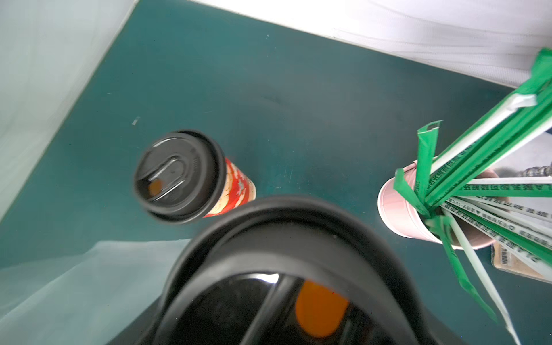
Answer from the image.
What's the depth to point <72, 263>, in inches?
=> 14.2 in
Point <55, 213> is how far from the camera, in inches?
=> 15.3 in
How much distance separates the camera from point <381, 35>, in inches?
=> 14.5 in
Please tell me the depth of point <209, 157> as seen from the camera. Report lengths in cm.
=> 18.3 cm
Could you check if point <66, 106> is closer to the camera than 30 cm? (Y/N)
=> N
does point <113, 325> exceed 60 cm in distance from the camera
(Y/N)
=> N
